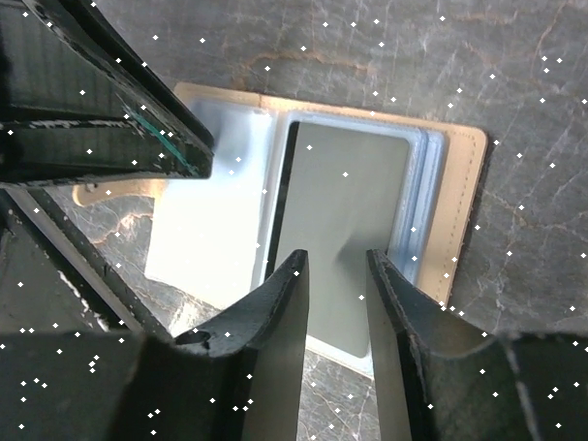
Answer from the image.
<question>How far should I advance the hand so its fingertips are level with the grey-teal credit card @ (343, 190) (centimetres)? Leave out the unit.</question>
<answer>2.8</answer>
